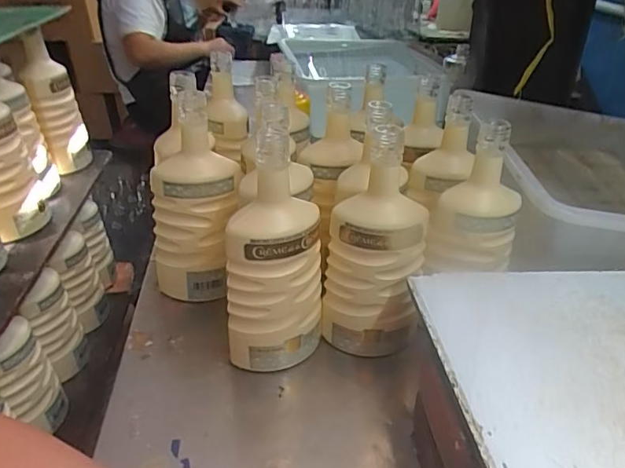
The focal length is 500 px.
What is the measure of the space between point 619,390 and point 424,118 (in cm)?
43.2

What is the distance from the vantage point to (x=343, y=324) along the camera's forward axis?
21.90 inches

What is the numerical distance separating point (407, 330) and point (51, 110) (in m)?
0.634

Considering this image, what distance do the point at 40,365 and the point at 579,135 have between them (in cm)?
98.0

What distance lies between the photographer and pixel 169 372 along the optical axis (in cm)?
54.3

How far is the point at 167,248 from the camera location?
599 millimetres

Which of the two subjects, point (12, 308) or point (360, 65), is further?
point (360, 65)

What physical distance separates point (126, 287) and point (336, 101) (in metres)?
0.688

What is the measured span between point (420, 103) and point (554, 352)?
382mm

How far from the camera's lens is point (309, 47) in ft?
4.203

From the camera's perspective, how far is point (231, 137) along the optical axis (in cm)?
72.2

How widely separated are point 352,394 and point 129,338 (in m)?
0.256

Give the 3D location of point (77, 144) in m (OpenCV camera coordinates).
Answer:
(-0.391, -0.149, 0.859)

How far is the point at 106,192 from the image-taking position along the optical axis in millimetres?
1509

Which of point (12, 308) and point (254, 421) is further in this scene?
point (12, 308)

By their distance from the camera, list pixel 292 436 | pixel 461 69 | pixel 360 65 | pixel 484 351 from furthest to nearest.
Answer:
pixel 360 65, pixel 461 69, pixel 292 436, pixel 484 351

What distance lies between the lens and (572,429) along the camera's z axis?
34.5 centimetres

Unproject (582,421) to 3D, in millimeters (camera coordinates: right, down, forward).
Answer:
(196, 136, 352)

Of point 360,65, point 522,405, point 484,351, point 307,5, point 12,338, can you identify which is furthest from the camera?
point 307,5

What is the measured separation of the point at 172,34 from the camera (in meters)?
1.452

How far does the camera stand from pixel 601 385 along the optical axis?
385 mm

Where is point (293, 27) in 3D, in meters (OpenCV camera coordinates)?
(-0.050, -0.563, 1.369)

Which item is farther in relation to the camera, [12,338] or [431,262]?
[12,338]
